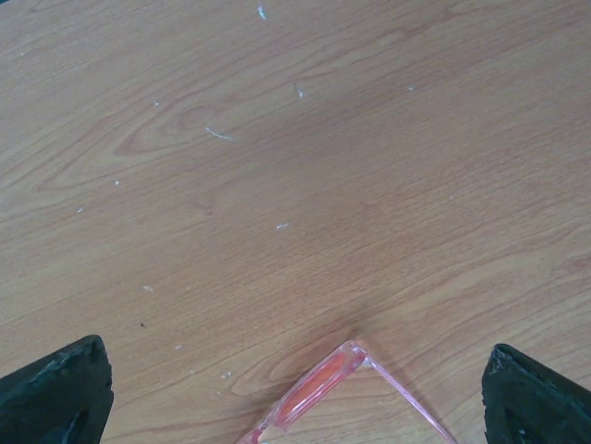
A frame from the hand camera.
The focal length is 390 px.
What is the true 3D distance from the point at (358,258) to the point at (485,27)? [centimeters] 18.6 cm
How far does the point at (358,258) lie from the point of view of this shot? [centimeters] 24.8 cm
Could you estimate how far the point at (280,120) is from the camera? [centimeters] 27.8 cm
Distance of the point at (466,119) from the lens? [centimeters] 25.7 cm
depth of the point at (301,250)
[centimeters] 25.5 cm
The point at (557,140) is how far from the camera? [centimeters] 24.4 cm
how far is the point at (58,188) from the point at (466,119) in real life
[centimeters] 30.5 cm
